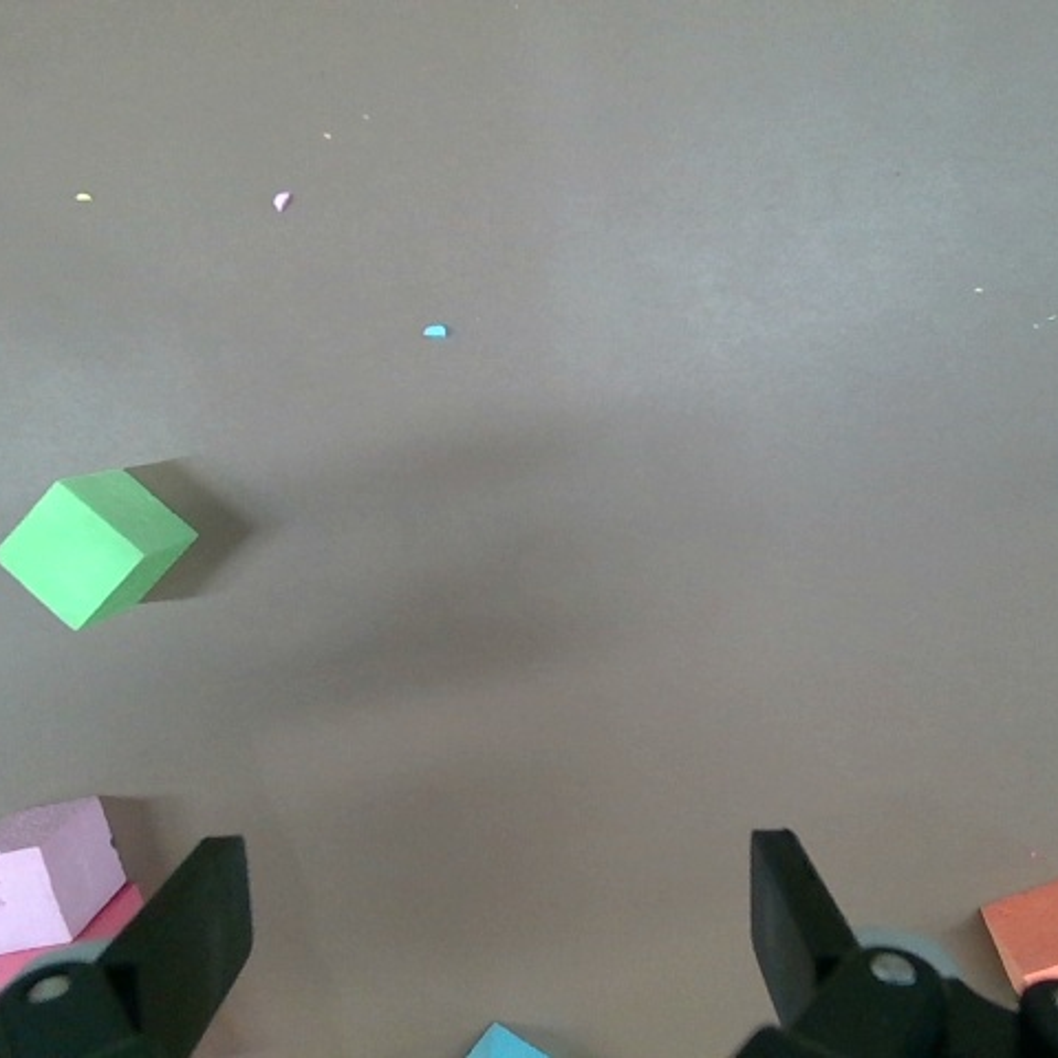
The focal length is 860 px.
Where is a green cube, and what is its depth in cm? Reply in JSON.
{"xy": [100, 538], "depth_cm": 43.8}
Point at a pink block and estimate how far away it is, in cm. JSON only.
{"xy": [40, 871], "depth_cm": 47.9}
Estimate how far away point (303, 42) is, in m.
0.444
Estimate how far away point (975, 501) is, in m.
0.464
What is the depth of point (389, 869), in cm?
53.2
